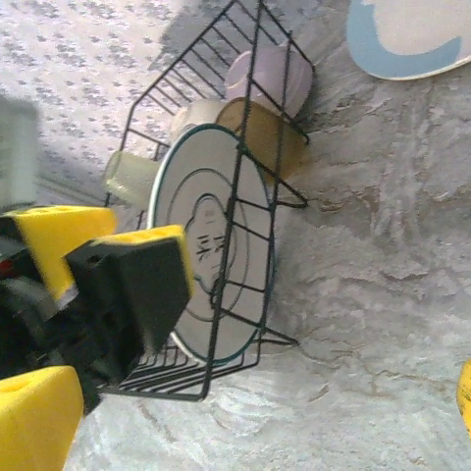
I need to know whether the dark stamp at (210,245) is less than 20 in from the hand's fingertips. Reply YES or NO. YES
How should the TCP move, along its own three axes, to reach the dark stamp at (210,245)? 1.9 in left, 3.2 in down, 9.2 in forward
